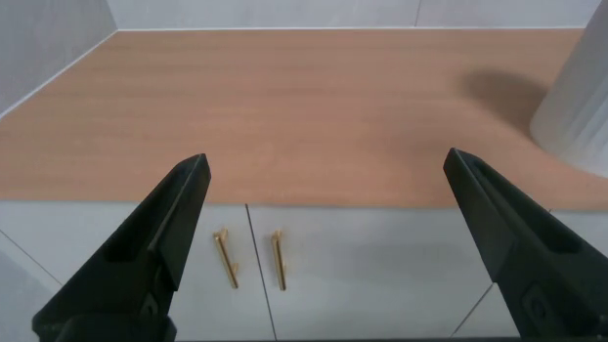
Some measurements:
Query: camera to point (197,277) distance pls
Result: Point (197,277) appears at a camera distance of 58.9 centimeters.
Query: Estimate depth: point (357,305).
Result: Along the camera's viewing axis, point (357,305) is 66.4 centimeters out.
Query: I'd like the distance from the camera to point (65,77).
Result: The distance from the camera to point (65,77) is 66.6 centimeters.
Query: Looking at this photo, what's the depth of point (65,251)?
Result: Measured from the camera, point (65,251) is 53.2 centimeters away.
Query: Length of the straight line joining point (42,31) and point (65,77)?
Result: From point (42,31) to point (65,77) it is 9.3 centimeters.
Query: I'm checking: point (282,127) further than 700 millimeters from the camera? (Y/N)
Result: N
